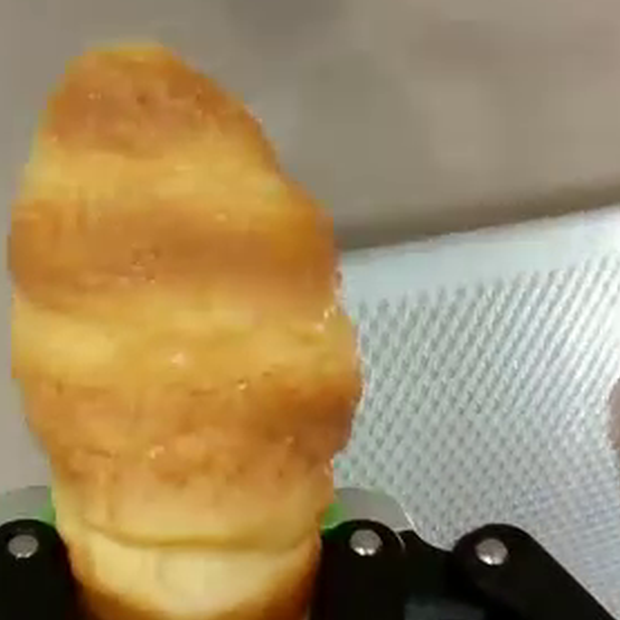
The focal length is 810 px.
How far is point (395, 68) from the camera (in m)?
0.282
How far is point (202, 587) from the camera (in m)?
0.092
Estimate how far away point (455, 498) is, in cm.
34.4
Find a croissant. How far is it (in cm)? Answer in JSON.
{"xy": [180, 336], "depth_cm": 9.3}
